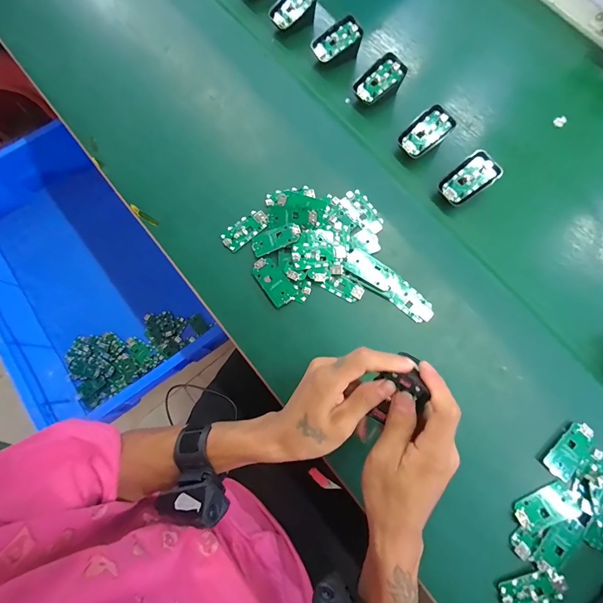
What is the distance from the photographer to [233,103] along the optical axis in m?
0.471

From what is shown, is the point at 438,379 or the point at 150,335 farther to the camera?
the point at 150,335

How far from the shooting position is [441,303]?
0.409 metres

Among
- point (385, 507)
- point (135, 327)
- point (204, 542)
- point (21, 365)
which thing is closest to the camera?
point (385, 507)

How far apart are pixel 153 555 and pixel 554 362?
481 millimetres

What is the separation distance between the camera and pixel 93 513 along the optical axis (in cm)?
28.8

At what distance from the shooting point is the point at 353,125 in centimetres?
47.8

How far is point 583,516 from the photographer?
0.355 metres

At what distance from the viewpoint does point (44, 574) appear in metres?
0.221

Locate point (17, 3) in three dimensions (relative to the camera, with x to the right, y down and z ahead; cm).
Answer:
(-45.2, -47.4, 51.5)

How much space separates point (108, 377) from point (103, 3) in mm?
714

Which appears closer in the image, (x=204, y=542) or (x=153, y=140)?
(x=204, y=542)

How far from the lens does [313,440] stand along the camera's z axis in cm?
28.7

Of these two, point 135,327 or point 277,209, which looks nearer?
point 277,209

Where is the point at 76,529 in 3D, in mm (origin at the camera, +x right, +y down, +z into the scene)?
(-183, 185, 272)

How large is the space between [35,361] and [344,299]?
2.355 feet

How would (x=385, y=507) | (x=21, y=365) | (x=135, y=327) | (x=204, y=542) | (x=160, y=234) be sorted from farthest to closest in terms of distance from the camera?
(x=135, y=327) > (x=21, y=365) > (x=160, y=234) > (x=204, y=542) > (x=385, y=507)

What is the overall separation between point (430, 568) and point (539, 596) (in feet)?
0.345

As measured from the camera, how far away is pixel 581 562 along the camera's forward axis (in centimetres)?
35.2

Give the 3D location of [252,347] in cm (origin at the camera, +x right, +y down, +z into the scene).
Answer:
(-5.8, 5.4, 39.8)

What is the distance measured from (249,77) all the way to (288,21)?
0.335 ft

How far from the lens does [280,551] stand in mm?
431

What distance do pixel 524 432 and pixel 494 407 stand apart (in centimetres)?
3.8
